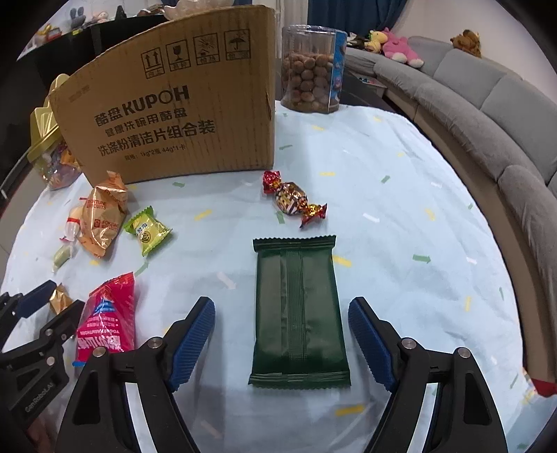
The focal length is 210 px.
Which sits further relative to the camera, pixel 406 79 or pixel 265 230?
pixel 406 79

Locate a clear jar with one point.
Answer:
[309, 73]

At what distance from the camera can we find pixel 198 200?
0.175 m

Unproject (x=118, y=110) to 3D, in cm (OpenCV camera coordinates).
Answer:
(-14.1, -11.1, 11.8)

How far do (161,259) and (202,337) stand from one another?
3.07 inches

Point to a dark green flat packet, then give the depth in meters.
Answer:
(299, 313), 0.113 meters

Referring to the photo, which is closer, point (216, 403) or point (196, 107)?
point (216, 403)

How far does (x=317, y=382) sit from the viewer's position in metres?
0.094

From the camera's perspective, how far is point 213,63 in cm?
10.5

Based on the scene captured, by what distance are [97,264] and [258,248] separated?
14.8 cm

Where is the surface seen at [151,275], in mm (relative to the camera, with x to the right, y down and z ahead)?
(-94, 26, 134)

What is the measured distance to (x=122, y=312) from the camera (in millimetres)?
101

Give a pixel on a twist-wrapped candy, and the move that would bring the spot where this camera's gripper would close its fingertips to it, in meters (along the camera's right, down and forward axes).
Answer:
(292, 200), offset (0.007, -0.066, 0.028)

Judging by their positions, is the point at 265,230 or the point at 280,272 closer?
the point at 280,272

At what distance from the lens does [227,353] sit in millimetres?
107

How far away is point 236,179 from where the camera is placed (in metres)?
0.190

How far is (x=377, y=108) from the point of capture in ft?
1.097

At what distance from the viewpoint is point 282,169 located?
19.7 centimetres

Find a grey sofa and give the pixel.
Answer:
(487, 115)

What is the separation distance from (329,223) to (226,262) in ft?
0.262

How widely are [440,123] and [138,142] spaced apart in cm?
111.5
